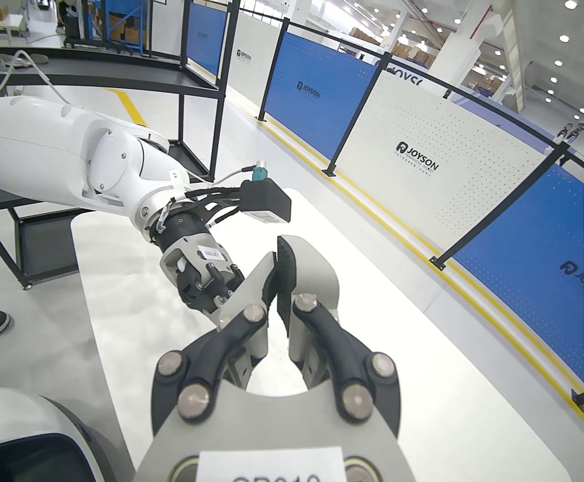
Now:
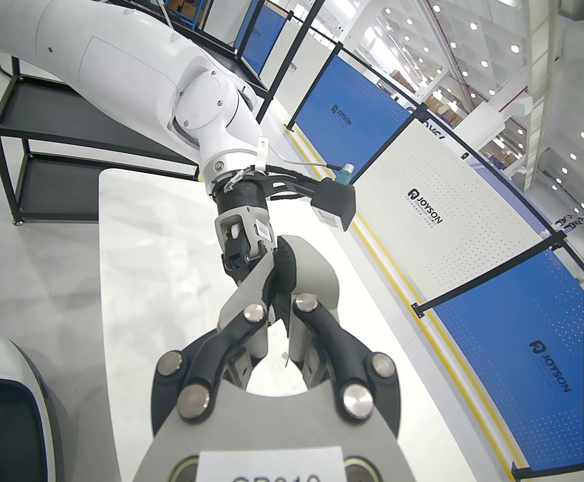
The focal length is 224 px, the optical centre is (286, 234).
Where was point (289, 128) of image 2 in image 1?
[261, 119]
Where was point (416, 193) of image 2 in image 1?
[404, 146]
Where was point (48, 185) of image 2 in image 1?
[44, 244]
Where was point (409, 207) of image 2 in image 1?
[401, 162]
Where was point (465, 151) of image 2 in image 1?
[446, 89]
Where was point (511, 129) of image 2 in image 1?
[488, 53]
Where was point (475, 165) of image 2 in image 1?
[459, 101]
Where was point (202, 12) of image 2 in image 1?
[145, 32]
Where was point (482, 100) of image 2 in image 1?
[450, 31]
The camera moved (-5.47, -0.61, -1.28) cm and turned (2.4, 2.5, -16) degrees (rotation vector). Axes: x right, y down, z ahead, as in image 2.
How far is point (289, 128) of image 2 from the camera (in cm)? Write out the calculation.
In image 1: (261, 119)
Lens distortion: small
Corrected for the turn = (261, 119) rotated by (-2.4, -2.5, 16) degrees = (283, 127)
Shift in x = 283 - 289 = -6 px, too small to triangulate
Depth by eye ≈ 229.1 cm
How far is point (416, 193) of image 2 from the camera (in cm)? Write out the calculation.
In image 1: (404, 146)
Lens distortion: small
Corrected for the turn = (404, 146) rotated by (-2.4, -2.5, 16) degrees = (408, 192)
Shift in x = 408 - 416 = -8 px, too small to triangulate
Depth by eye ≈ 161.5 cm
